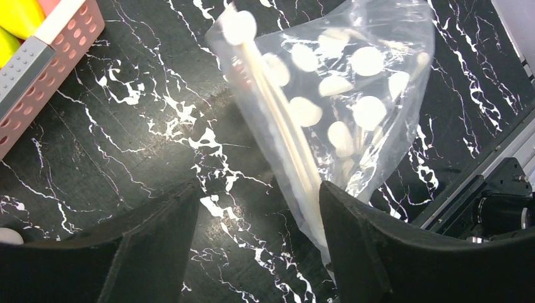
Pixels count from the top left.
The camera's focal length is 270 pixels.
side shift to align with the pink basket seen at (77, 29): left 147 mm
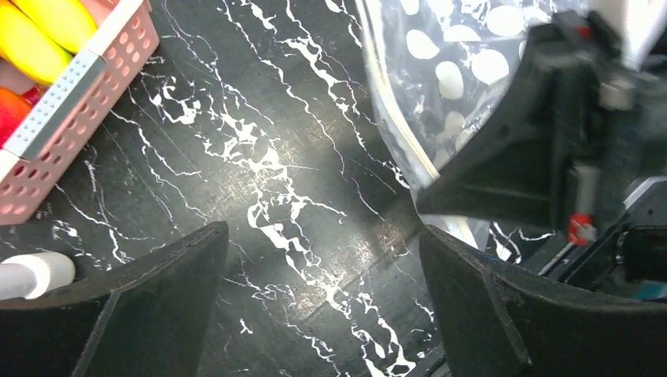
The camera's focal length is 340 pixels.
side shift to align with the basket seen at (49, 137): left 177 mm
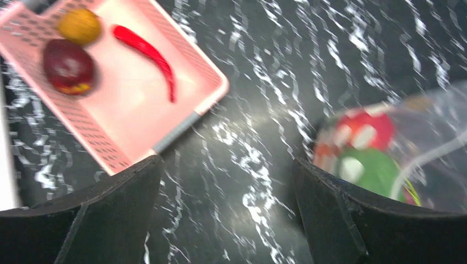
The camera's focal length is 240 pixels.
side shift to align with the long glossy red chili pepper: left 173 mm
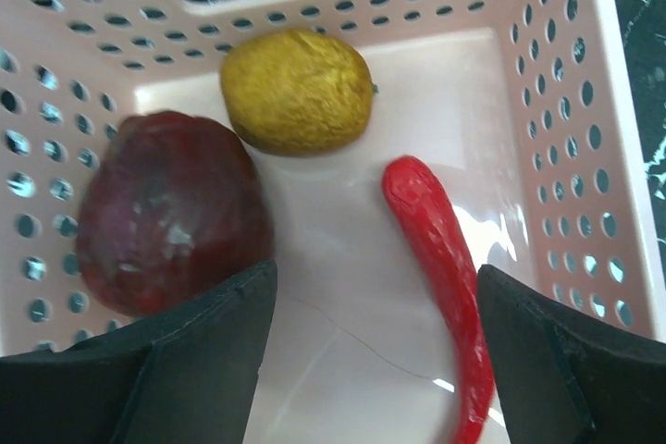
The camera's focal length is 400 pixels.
side shift to align with the long glossy red chili pepper: right 19 mm
